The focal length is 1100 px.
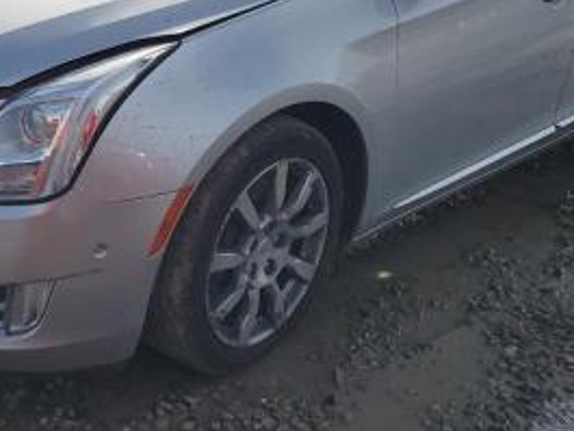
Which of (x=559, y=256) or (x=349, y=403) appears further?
(x=559, y=256)

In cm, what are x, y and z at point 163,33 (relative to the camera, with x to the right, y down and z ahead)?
(-32, -46, 276)

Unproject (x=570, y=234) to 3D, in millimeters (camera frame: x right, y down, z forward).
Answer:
(1159, 74, 4589)

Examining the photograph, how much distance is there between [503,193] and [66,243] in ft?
8.90

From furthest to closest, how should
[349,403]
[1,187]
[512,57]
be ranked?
[512,57] → [349,403] → [1,187]

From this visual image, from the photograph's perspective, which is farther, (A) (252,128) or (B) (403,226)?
(B) (403,226)

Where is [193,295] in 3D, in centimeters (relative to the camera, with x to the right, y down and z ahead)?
(-25, 21, 297)

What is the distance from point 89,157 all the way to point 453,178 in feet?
5.55

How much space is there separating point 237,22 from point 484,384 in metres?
1.37

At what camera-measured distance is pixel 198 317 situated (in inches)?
119

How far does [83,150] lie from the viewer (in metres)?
2.61

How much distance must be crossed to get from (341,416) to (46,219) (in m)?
1.08

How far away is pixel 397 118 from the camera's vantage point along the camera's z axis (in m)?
3.46

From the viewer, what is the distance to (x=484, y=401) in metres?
3.36

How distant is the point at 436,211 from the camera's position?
463cm

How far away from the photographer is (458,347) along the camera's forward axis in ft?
11.9

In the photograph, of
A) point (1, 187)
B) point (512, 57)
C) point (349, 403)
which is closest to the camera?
point (1, 187)

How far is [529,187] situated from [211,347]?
2373 mm

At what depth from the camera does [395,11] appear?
336 centimetres

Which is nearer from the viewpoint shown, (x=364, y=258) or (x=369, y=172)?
(x=369, y=172)

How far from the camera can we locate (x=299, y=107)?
314 centimetres

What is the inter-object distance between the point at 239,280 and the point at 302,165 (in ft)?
1.24

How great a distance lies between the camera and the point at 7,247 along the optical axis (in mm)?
2595
